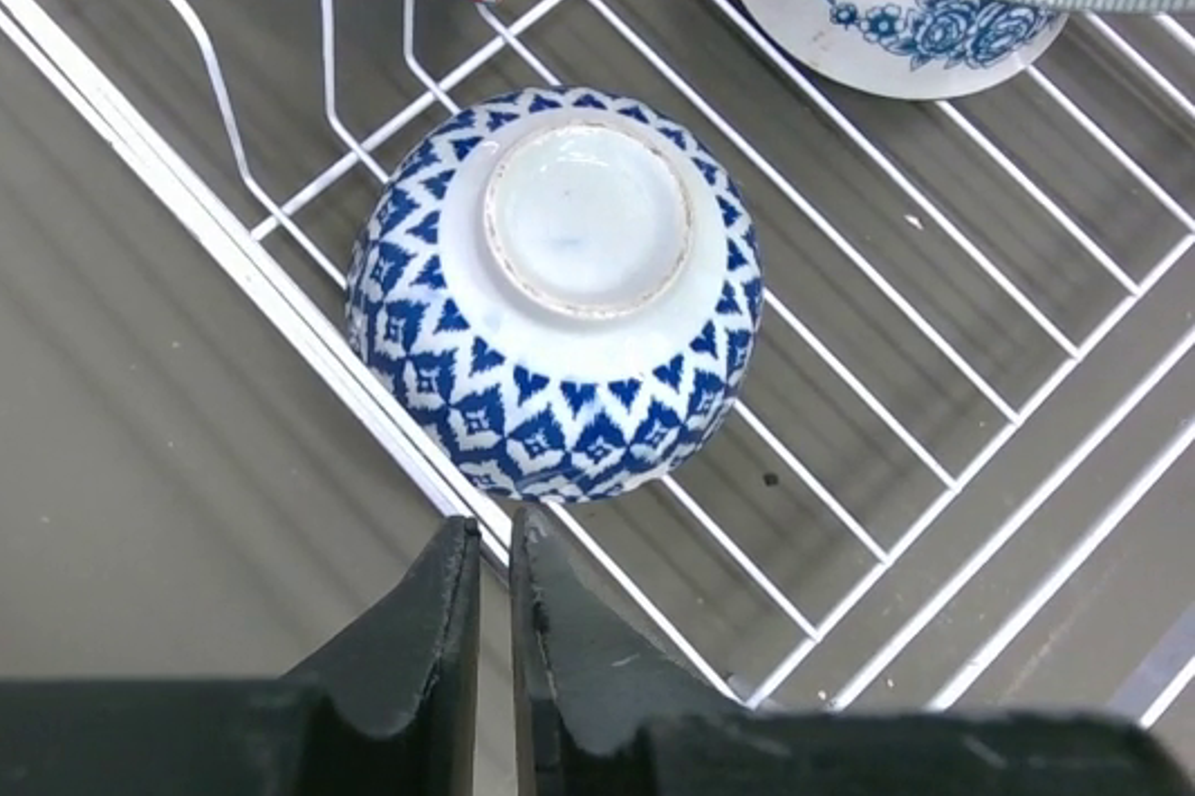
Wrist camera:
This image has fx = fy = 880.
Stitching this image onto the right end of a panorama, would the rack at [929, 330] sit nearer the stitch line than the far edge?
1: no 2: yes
1
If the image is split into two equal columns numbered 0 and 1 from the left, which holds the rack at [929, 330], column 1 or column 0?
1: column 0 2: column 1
2
